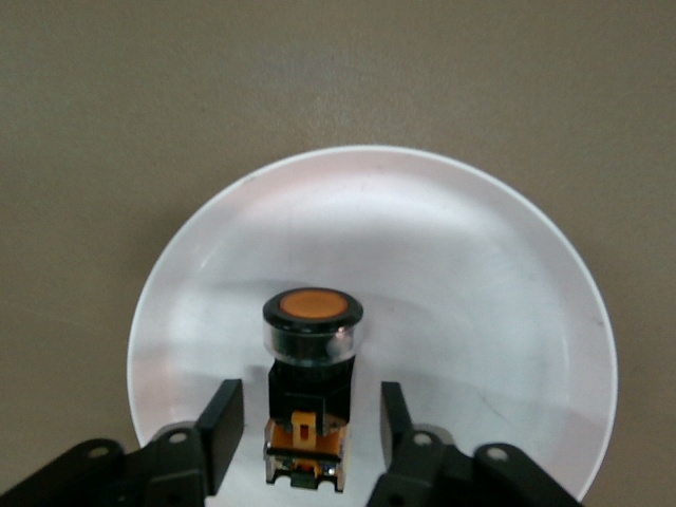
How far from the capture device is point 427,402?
0.170 metres

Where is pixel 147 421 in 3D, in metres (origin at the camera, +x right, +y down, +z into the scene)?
(-0.078, 0.067, 0.164)

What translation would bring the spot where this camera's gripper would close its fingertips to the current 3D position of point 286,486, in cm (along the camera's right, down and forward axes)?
(-1.3, 4.3, 1.6)

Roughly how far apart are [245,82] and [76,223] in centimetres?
9.3

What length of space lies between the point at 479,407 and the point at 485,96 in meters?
0.124

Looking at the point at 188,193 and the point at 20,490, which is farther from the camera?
the point at 188,193

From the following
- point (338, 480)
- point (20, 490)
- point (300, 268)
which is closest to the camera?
point (20, 490)

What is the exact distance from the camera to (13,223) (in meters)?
0.174

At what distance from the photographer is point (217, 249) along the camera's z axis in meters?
0.159

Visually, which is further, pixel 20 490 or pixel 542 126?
pixel 542 126

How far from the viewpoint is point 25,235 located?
6.85 inches

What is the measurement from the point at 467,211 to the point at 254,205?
79 millimetres

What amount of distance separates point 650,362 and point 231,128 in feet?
0.637

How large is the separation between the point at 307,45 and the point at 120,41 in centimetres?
7.4

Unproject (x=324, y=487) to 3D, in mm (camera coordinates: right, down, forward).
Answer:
(-7, 102, 179)

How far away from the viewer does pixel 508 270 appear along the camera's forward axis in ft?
0.512

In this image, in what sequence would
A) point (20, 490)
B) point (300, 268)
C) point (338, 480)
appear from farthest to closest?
point (300, 268) > point (338, 480) > point (20, 490)

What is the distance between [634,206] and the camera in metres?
0.157

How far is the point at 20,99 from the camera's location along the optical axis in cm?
16.6

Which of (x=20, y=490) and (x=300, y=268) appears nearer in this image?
(x=20, y=490)

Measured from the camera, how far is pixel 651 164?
0.155m

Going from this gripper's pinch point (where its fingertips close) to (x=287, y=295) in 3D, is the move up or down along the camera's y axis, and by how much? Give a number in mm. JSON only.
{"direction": "up", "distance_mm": 45}

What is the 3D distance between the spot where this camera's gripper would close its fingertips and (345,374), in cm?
3.3

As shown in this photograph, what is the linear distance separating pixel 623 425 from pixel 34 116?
0.276 meters

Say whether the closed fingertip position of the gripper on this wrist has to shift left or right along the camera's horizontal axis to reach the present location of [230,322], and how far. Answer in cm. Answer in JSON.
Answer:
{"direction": "left", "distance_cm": 3.5}

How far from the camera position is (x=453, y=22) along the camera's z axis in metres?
0.152

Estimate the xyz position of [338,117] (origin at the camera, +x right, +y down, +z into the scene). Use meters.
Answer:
(-0.001, -0.054, 0.159)
